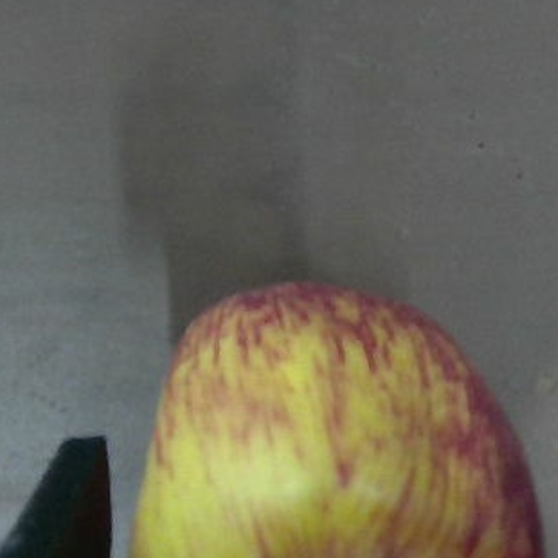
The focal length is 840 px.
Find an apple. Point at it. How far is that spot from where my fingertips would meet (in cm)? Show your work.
Where the fingertips would meet: at (359, 456), depth ~ 16.0 cm
Apple: at (335, 449), depth ~ 10.6 cm
Ahead = object depth - fingertip depth = 10.6 - 16.0 = -5.4 cm
Right of the fingertips ~ -0.7 cm
Down from the fingertips ~ -2.1 cm
Distance = sqrt(ahead**2 + right**2 + down**2) = sqrt((-5.4)**2 + (-0.7)**2 + (-2.1)**2) = 5.8 cm
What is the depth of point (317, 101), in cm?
16.0
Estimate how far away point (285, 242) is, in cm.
16.4
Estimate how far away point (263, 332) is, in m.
0.12
